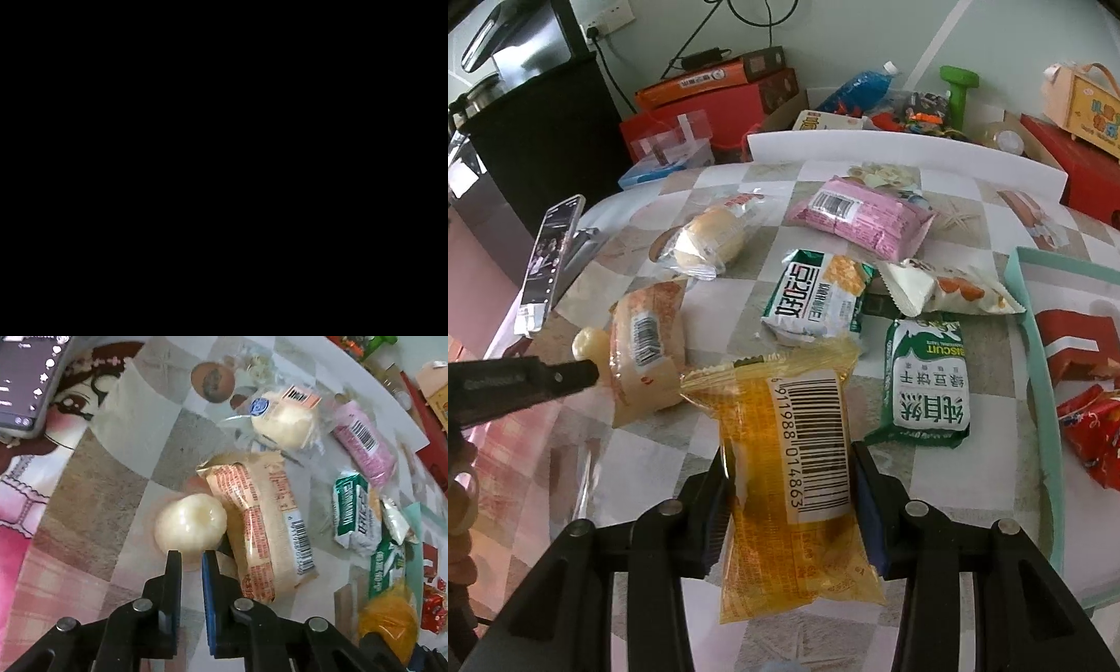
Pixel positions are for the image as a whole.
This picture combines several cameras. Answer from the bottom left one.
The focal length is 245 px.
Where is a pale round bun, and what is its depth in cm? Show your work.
Pixel: (190, 521)
Edges: (182, 498), (199, 554)
Span in the image = √((199 - 182)² + (554 - 498)²) = 59 px
Physical span ≈ 2.9 cm
Depth = focal length · physical span / span in the image = 245 · 2.9 / 59 = 12.0 cm
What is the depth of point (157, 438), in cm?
16.2
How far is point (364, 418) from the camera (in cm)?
20.2
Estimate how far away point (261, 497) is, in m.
0.127
